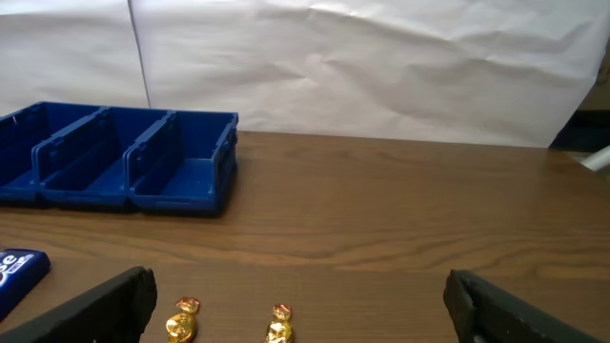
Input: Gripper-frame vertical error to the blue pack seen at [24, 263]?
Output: 12.4 cm down
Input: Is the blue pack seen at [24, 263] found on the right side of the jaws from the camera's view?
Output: nope
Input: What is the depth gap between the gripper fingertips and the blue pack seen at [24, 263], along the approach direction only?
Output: roughly 12.5 cm
